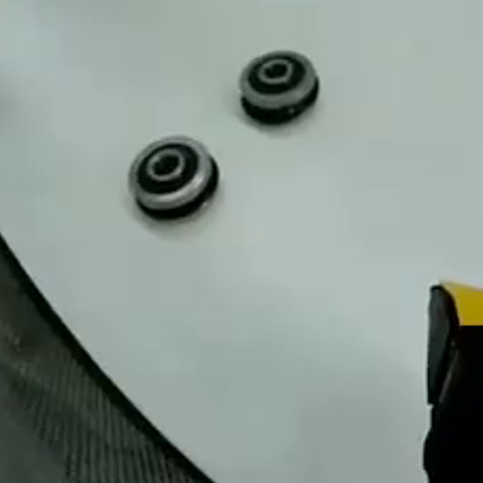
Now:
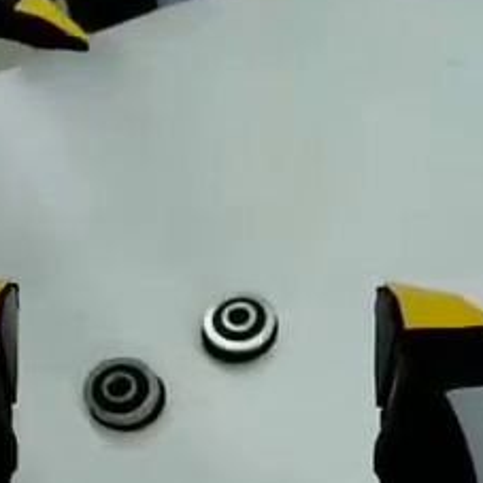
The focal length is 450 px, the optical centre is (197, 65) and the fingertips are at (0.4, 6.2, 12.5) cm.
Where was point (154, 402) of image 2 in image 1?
[204, 177]
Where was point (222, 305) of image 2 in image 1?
[257, 65]
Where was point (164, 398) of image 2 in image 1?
[216, 172]
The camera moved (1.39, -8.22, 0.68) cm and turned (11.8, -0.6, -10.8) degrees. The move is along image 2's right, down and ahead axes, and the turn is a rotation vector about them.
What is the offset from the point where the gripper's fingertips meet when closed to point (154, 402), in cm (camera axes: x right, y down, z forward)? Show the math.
Match in image 1: (204, 177)
Lens distortion: too large to triangulate
Estimated depth ≈ 18.1 cm
Right of the camera ≈ -2.2 cm
Down from the camera ≈ 17.1 cm
Offset = (right, down, depth) − fingertips = (-2.2, 17.1, 18.1) − (0.4, 6.2, 12.5) = (-2.6, 10.9, 5.6) cm
Between the fingers? no
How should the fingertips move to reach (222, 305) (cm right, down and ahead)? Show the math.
Match in image 1: (257, 65)
Lens distortion: too large to triangulate
Estimated depth ≈ 23.5 cm
Right of the camera ≈ 1.5 cm
Down from the camera ≈ 13.9 cm
Offset = (right, down, depth) − fingertips = (1.5, 13.9, 23.5) − (0.4, 6.2, 12.5) = (1.1, 7.7, 11.0) cm
Between the fingers? no
